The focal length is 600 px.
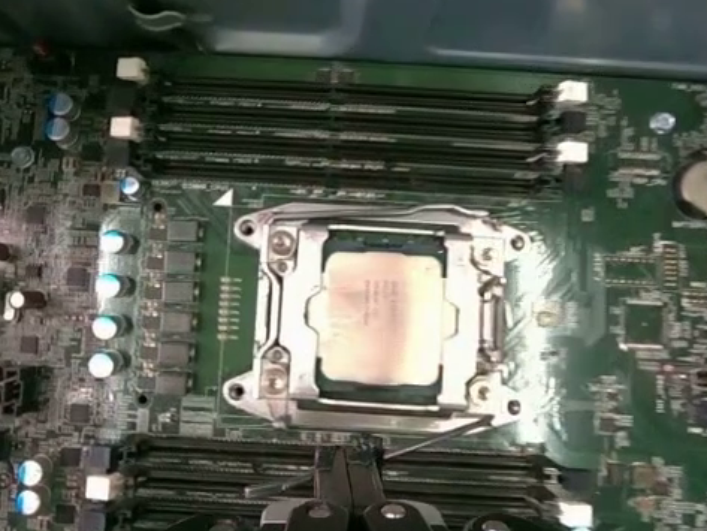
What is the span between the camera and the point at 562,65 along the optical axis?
0.700 feet

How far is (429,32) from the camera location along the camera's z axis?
0.193m

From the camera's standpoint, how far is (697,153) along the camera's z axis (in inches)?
8.60

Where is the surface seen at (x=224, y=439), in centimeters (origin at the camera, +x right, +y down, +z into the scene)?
(-4.4, 5.9, 20.0)

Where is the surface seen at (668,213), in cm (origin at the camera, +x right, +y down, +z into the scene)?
(11.2, -1.9, 21.8)

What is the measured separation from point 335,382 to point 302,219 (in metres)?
0.056

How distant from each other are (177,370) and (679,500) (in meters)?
0.176

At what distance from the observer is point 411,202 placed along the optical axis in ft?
0.685

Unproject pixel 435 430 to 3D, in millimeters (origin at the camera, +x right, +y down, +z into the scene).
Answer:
(27, 55, 205)

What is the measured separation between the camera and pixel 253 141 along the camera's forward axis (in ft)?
0.670

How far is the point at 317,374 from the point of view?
0.200 m

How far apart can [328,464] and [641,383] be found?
12.7 centimetres

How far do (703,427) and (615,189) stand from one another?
87 mm

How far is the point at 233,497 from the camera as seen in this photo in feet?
0.636

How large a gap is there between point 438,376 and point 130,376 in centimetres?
10.4

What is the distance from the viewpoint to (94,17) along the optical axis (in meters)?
0.185

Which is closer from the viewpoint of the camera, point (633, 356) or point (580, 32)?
point (580, 32)

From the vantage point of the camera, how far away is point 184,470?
0.646 feet

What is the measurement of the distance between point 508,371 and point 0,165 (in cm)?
19.3
